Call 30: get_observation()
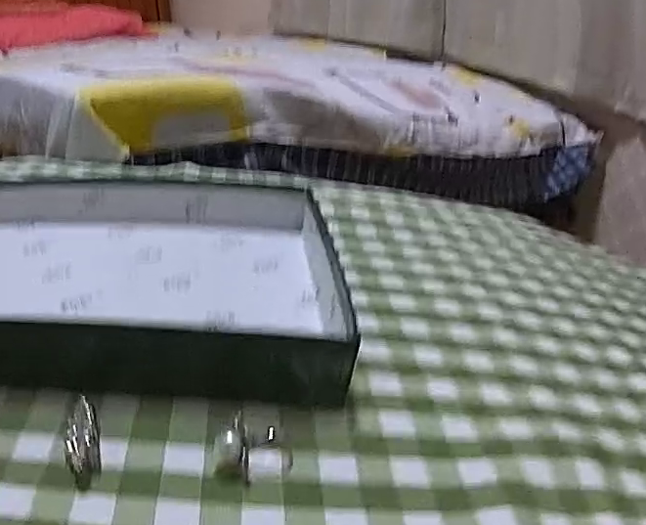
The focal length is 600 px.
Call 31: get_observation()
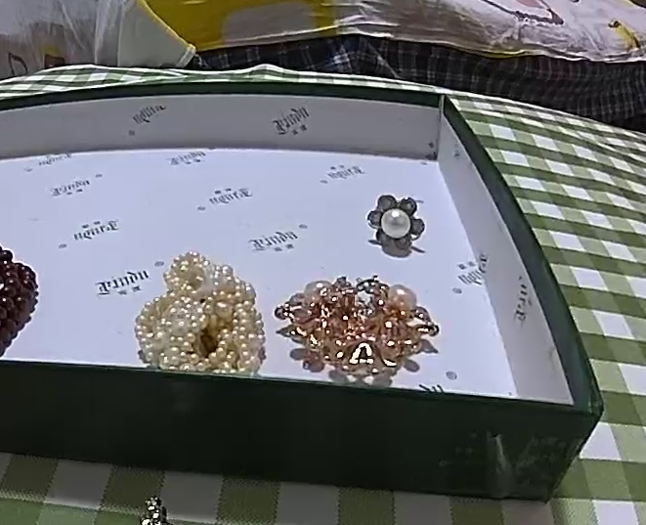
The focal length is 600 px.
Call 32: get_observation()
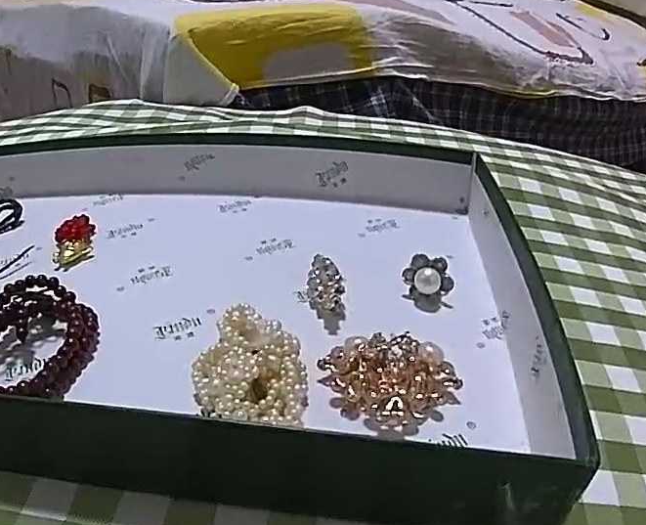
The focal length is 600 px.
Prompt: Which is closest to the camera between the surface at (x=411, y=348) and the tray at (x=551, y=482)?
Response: The tray at (x=551, y=482), it seems.

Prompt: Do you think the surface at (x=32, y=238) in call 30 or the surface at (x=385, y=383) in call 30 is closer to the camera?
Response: The surface at (x=385, y=383) in call 30, by the look of it.

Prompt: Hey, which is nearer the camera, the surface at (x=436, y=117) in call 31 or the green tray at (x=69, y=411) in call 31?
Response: The green tray at (x=69, y=411) in call 31 is closer.

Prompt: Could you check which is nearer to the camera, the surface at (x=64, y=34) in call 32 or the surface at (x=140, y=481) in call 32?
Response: Looks like the surface at (x=140, y=481) in call 32.

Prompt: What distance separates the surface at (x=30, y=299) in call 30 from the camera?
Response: Looks like 29.7cm.

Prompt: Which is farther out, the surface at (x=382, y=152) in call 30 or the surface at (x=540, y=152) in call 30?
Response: Looks like the surface at (x=540, y=152) in call 30.

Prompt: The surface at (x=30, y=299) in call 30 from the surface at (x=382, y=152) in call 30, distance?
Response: About 74.8cm, straight-line.

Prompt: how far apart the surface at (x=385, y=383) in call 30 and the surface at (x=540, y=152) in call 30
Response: They're about 125.3cm apart.

